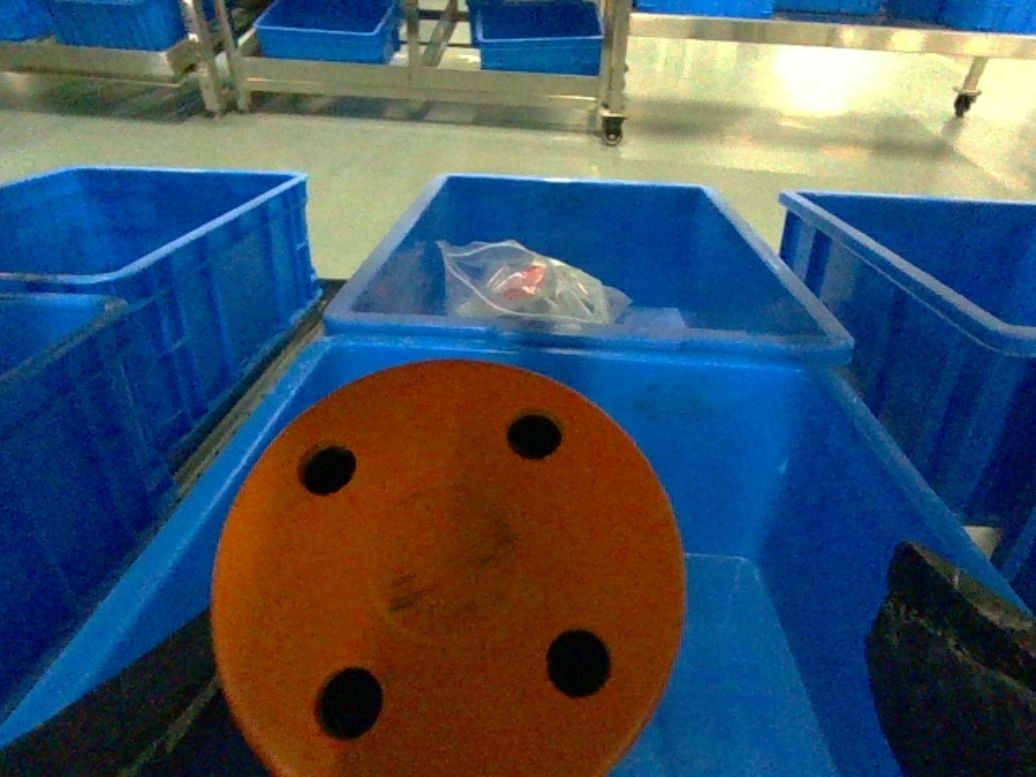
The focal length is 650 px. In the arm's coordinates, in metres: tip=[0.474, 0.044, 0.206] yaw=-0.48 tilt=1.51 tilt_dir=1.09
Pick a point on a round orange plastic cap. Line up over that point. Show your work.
Round orange plastic cap: pixel (449, 567)
Spot straight below the gripper: below the image
Error right in the image ≈ -0.018 m
Error up in the image ≈ -0.026 m (as if seen from straight overhead; perspective puts the point's pixel above the landing spot)
Image right, in the arm's axes = (cos(yaw), sin(yaw)) = (cos(-0.48), sin(-0.48)) = (0.887, -0.462)
Image up, in the arm's axes = (-sin(yaw), cos(yaw)) = (0.462, 0.887)
Move = error right · image right + error up · image up = -0.018 · (0.887, -0.462) + (-0.026) · (0.462, 0.887) = (-0.028, -0.015) m
Target = tip + move = (0.474, 0.044) + (-0.028, -0.015) = (0.446, 0.029) m
Distance to move = √((-0.028)² + (-0.015)²) = 0.032 m
Lined up before moving (within 0.02 m)? 0.032 ≥ 0.02, so no
